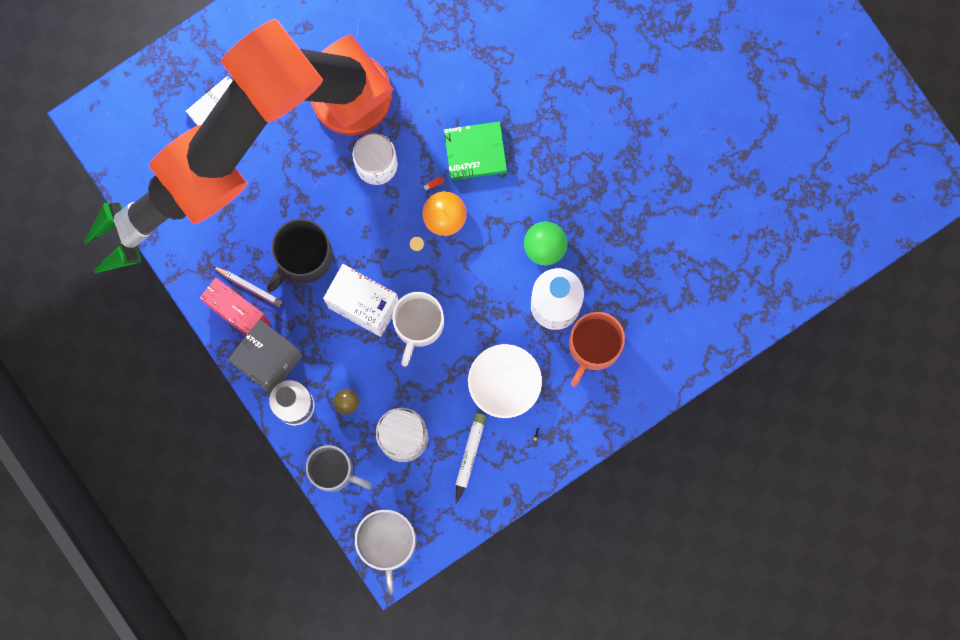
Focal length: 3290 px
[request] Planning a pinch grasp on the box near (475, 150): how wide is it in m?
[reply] 0.09
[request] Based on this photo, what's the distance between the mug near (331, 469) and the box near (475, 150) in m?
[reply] 0.54
